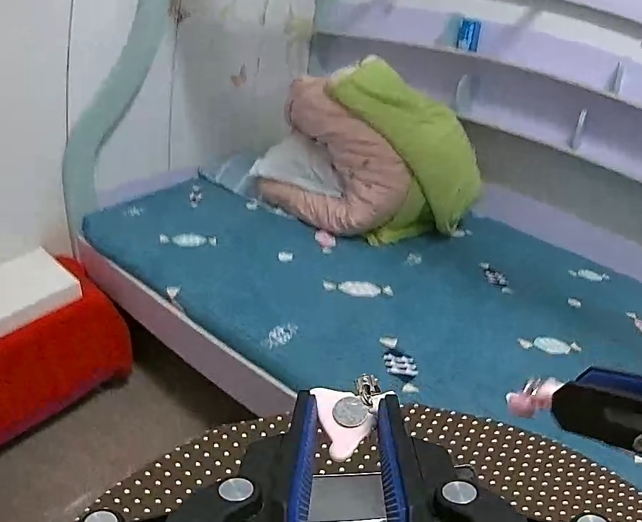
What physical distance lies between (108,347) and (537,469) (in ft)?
3.828

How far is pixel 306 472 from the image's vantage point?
91 mm

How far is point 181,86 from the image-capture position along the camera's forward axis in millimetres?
1445

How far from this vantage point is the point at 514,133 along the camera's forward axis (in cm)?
143.0

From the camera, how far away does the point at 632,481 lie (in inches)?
23.41

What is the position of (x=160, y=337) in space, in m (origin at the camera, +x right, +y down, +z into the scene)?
(-0.426, 0.194, 1.102)

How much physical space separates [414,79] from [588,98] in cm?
68.9

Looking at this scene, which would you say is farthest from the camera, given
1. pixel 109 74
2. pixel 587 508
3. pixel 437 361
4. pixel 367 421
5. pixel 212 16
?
pixel 212 16

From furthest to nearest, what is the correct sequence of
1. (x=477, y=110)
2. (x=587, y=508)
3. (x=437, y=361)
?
(x=477, y=110)
(x=437, y=361)
(x=587, y=508)

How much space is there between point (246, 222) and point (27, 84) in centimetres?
83.1

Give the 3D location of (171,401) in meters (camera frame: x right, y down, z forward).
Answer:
(-0.463, 0.419, 1.249)

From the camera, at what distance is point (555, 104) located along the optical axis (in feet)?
4.417

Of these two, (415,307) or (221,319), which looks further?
(415,307)

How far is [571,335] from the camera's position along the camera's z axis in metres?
1.016

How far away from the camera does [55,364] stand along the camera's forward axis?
40.11 inches

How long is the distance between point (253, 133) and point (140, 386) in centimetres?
111.0

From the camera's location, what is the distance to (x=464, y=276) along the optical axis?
124.0cm

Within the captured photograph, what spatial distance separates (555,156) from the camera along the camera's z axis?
143.8cm

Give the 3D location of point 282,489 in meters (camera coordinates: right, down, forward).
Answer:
(-0.008, 0.046, 0.082)

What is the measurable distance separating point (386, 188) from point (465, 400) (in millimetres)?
693

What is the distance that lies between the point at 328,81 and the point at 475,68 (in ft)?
1.936

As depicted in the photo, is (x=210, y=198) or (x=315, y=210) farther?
(x=210, y=198)

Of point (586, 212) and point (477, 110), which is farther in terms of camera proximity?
point (477, 110)
